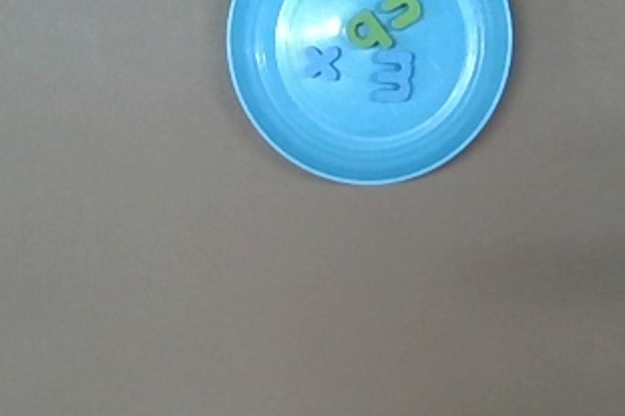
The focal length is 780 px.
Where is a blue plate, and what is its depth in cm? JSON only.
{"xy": [370, 21], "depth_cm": 55.2}
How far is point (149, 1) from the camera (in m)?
0.566
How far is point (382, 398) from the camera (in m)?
0.610
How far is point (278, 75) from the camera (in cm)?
56.3
